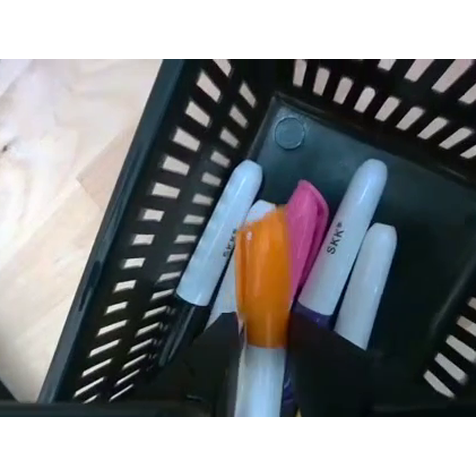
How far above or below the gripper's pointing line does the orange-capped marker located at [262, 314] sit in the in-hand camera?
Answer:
up 1.0 centimetres
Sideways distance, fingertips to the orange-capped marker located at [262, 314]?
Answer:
left 0.2 centimetres
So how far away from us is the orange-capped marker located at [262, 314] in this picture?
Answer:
9.9 centimetres
